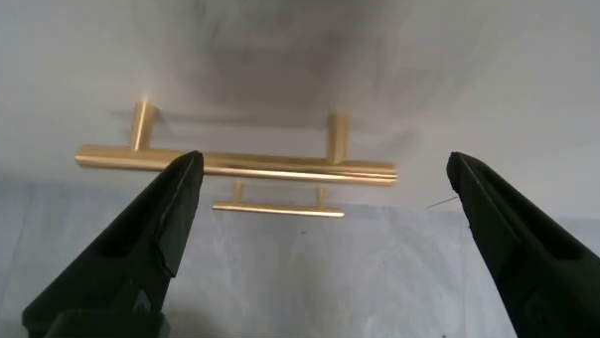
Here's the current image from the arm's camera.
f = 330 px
I want to know how far the spot at (x=462, y=318) is from the camera. In inches, please.
Approx. 19.9 inches.
I want to know how far the spot at (x=209, y=311) is from the camera. In inches, please.
Approx. 20.2 inches.
I want to know how far the spot at (x=255, y=233) is from the camera. In inches, please.
Approx. 21.4 inches.
I want to know how far the spot at (x=98, y=214) is from the camera. In inches, please.
Approx. 22.1 inches.
I want to know how far the spot at (x=389, y=323) is from the camera. In inches, please.
Approx. 19.8 inches.
I want to know how far the spot at (x=354, y=271) is from the camera. In inches, please.
Approx. 20.7 inches.
